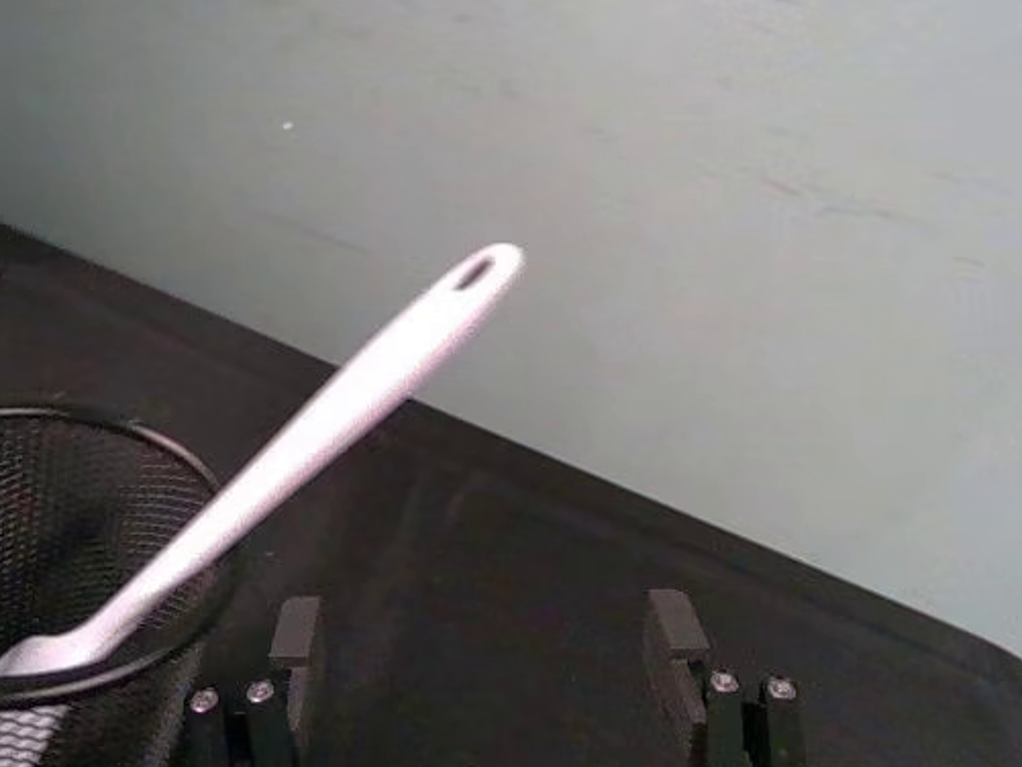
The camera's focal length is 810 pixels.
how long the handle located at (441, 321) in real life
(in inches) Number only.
5.1
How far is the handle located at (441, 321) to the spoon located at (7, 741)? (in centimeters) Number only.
11.1
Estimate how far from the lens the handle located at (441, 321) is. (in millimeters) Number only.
173
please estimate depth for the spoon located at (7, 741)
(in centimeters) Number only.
13.9
